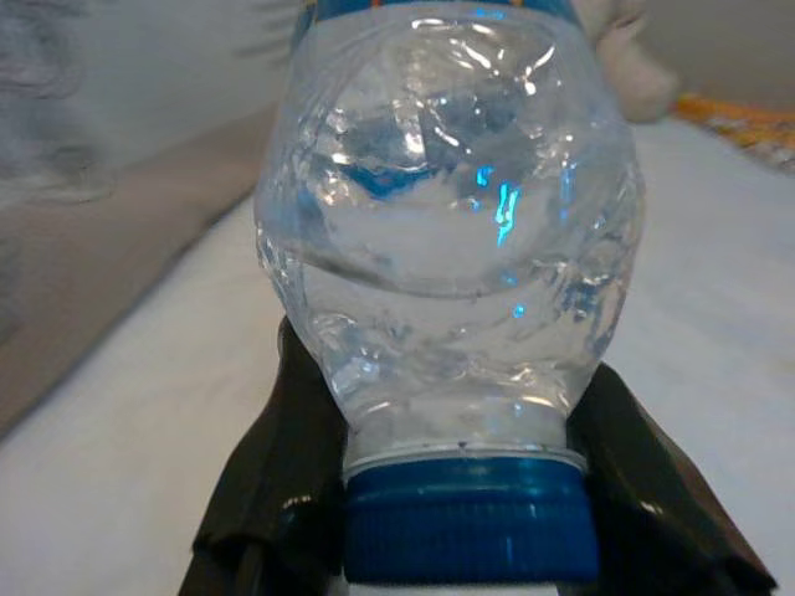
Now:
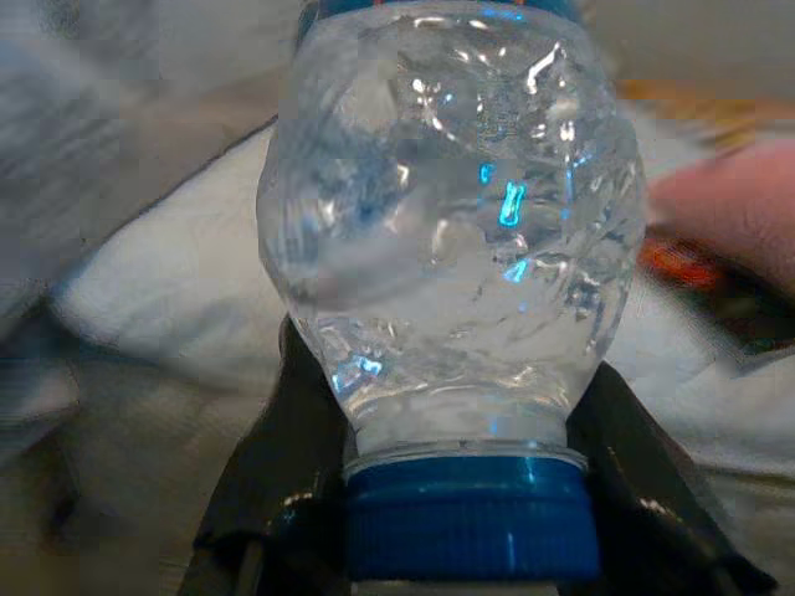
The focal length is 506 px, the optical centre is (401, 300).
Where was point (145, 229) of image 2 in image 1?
[19, 450]
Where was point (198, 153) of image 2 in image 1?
[140, 241]
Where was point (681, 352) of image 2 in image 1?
out of view
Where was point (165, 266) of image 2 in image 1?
[42, 571]
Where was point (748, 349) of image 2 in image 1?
out of view
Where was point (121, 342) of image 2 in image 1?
out of view
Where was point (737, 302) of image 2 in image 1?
out of view
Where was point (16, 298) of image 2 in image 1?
out of view
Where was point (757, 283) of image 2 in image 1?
out of view
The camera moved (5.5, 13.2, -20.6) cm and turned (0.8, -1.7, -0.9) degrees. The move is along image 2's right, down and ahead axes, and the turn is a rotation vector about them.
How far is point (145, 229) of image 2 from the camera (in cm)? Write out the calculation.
Match in image 1: (19, 450)
Lens distortion: small
With the camera's turn undone = (19, 450) rotated by (-0.8, 1.7, 0.9) degrees = (38, 449)
Shift in y = 449 - 229 = 220 px
Pixels from centre = 449 - 300 = 149 px
Depth = (focal length * move down - pixels from centre * move ahead) / shift = (506 * 13.2 - 149 * (-20.6)) / 220 = (6679.2 - (-3069.4)) / 220 = 9748.6 / 220 = 44.3 cm
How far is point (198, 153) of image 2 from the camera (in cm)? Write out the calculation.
Match in image 1: (140, 241)
Lens distortion: small
With the camera's turn undone = (140, 241) rotated by (-0.8, 1.7, 0.9) degrees = (160, 245)
Shift in y = 245 - 153 = 92 px
Pixels from centre = 245 - 300 = -55 px
Depth = (focal length * move down - pixels from centre * move ahead) / shift = (506 * 13.2 - (-55) * (-20.6)) / 92 = (6679.2 - 1133) / 92 = 5546.2 / 92 = 60.3 cm
